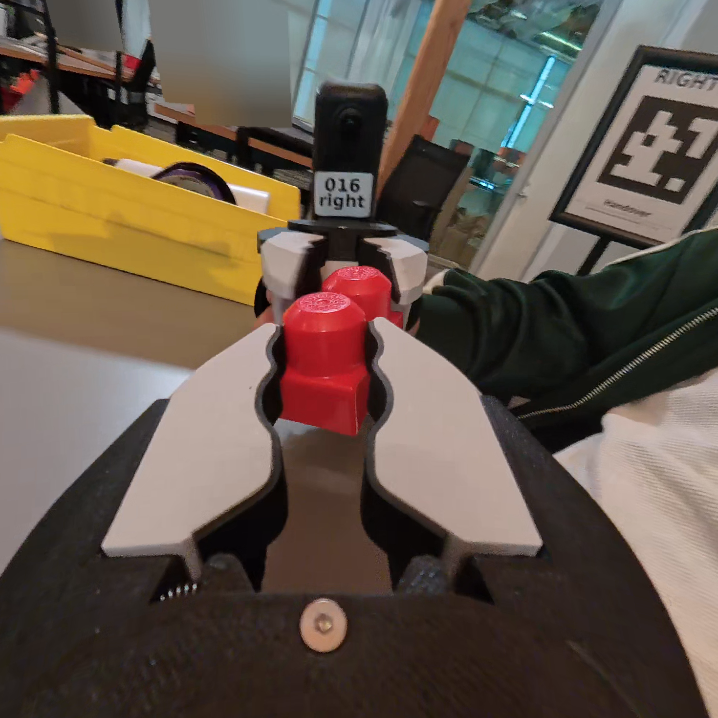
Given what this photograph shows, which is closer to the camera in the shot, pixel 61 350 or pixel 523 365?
pixel 61 350

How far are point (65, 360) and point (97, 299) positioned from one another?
0.095 m

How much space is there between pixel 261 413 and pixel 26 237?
426 millimetres

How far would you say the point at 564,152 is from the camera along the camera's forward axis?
3.329m

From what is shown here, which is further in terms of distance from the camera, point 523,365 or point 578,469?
point 523,365

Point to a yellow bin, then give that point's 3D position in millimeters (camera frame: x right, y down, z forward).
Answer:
(124, 198), at (-216, -147, 343)

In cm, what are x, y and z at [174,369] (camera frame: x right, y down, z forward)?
(-14.4, 0.8, 29.3)

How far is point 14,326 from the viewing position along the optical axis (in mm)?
268

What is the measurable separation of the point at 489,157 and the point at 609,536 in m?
5.439

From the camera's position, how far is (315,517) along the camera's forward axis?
231 mm

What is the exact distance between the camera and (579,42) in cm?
417.5

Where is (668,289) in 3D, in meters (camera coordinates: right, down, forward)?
(0.271, -0.061, 0.372)

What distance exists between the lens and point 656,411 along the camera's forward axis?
33.2cm

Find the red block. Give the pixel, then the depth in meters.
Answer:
(320, 365), 0.122 meters

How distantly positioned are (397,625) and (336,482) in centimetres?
21.6

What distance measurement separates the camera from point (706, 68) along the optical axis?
28.12 inches

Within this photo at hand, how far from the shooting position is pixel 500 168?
4473mm

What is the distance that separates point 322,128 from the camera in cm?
24.6

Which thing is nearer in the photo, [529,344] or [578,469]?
[578,469]
